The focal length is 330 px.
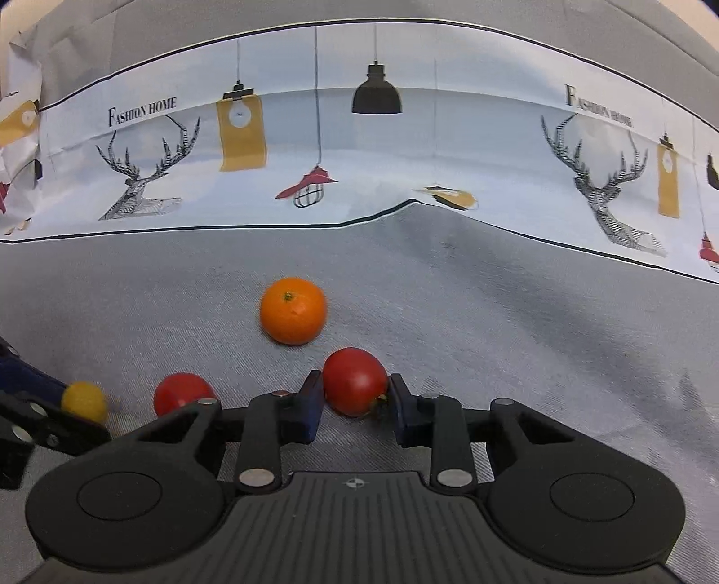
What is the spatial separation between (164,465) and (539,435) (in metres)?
0.089

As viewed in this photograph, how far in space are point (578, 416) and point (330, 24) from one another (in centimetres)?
42.8

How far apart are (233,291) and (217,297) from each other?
0.012 m

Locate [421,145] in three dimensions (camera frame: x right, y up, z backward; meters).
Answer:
(0.073, 0.177, -0.352)

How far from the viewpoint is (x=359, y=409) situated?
0.427ft

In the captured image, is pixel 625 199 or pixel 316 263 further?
pixel 625 199

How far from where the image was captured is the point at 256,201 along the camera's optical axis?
32.2 centimetres

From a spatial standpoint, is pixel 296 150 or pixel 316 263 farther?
pixel 296 150

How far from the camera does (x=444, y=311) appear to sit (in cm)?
19.8

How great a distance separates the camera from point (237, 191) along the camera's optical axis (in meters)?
0.342

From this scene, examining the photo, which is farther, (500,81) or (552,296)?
(500,81)

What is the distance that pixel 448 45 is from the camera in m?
0.288

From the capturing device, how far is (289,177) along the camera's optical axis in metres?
0.353

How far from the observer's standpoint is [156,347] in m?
0.176

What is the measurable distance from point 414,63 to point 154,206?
337 mm

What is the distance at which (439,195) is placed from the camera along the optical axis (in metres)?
0.294

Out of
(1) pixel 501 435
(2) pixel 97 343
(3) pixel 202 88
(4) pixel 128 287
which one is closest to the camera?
(1) pixel 501 435

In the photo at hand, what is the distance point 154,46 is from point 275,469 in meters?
0.510

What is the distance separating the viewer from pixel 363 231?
0.267m

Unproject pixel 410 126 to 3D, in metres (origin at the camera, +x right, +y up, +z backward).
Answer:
(0.060, 0.197, -0.342)

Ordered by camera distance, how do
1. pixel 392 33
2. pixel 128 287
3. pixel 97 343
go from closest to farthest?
pixel 97 343 < pixel 128 287 < pixel 392 33

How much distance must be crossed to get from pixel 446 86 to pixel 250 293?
1.006 feet

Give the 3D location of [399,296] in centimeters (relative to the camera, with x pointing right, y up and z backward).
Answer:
(2.6, 0.3, -20.9)
